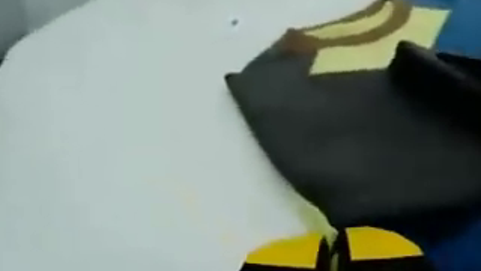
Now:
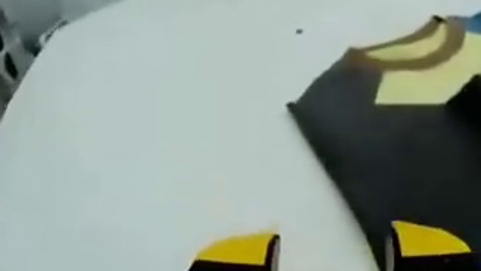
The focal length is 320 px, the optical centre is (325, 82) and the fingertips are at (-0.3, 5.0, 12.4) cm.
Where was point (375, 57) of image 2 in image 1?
[313, 36]
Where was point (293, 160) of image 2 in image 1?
[230, 132]
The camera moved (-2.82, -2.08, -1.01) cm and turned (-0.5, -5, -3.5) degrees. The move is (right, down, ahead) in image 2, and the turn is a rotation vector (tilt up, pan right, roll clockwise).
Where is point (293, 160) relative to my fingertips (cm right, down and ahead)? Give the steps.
Same point in image 1: (230, 132)
Lens distortion: too large to triangulate
Estimated depth ≈ 21.4 cm
Right of the camera ≈ -2.1 cm
Down from the camera ≈ 5.4 cm
Offset = (right, down, depth) - fingertips = (-2.1, 5.4, 21.4) - (-0.3, 5.0, 12.4) = (-1.8, 0.4, 9.0) cm
Between the fingers? no
